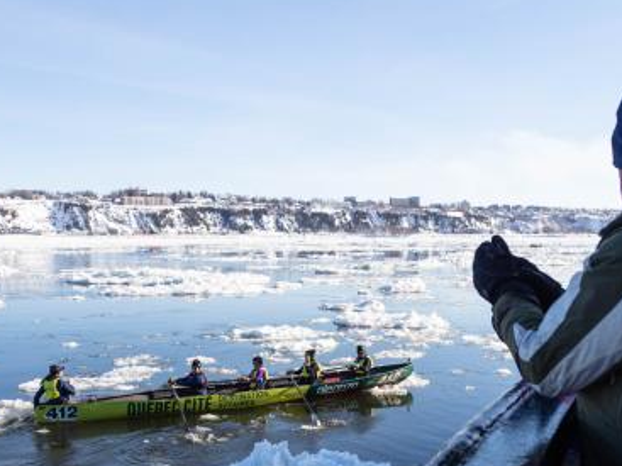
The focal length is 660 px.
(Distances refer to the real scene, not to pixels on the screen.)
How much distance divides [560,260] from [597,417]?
6755 cm

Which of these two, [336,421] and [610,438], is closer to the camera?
[610,438]

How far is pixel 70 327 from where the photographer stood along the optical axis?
2599 cm

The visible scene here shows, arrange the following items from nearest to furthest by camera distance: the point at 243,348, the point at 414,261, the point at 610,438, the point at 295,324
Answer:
the point at 610,438 < the point at 243,348 < the point at 295,324 < the point at 414,261

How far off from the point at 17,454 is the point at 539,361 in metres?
13.8

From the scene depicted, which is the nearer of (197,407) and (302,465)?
(302,465)

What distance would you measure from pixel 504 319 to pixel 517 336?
0.46ft

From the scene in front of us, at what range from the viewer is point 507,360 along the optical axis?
2152cm

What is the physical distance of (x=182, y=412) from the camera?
1574 cm

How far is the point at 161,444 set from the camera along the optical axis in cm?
1412

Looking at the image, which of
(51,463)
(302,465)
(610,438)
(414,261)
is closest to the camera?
(610,438)

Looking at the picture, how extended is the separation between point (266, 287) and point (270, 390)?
79.0 feet

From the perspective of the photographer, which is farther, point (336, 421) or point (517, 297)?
point (336, 421)

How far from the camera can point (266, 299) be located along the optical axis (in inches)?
1394

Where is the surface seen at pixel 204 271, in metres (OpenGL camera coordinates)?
(-8.16, -3.02, -50.40)

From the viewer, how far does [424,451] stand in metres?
13.7

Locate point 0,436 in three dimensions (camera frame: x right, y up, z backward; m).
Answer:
(-6.80, -4.46, -14.14)

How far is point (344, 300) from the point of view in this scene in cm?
3535

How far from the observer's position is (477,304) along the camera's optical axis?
115ft

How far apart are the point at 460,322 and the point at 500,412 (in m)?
27.3

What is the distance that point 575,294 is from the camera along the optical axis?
5.92ft

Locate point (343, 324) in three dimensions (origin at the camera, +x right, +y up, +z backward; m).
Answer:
(1.36, -3.91, -28.04)

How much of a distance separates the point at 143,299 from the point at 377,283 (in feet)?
53.7
